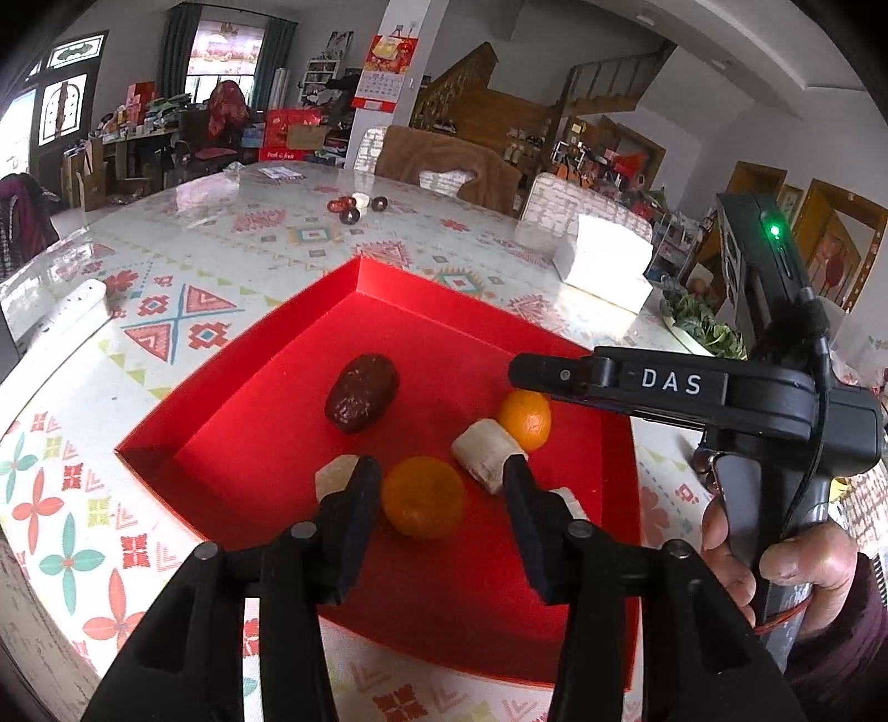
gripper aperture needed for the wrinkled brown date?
approx. 3.1 cm
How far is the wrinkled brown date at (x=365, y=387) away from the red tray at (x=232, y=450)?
approx. 7.9 cm
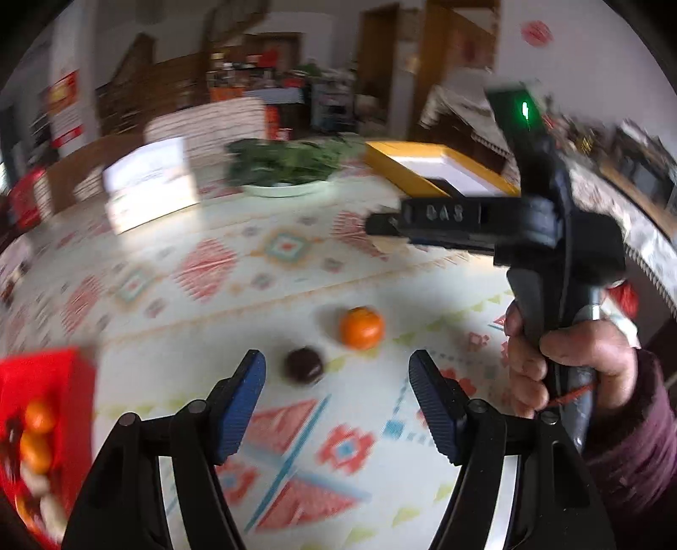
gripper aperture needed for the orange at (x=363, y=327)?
approx. 3.2 cm
